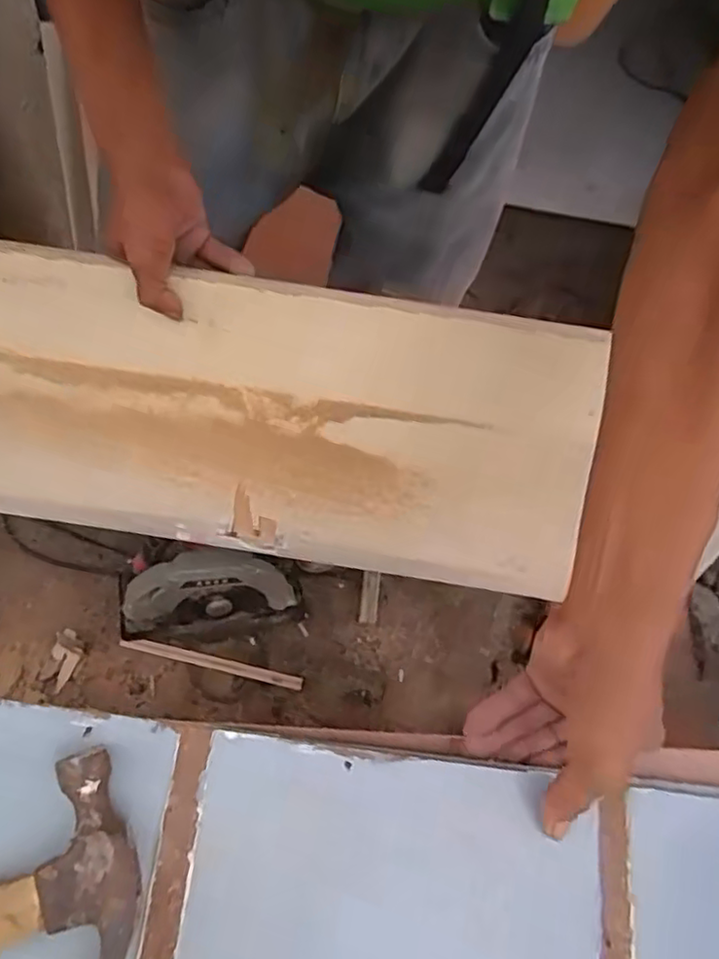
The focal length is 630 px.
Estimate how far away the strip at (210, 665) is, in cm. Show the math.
Edges: (120, 639), (302, 684)
Real size ≈ 30.9 cm
Size in the image = √((302 - 120)² + (684 - 639)²) = 187 px
Depth = focal length × real size / size in the image = 630 × 30.9 / 187 = 104.1 cm
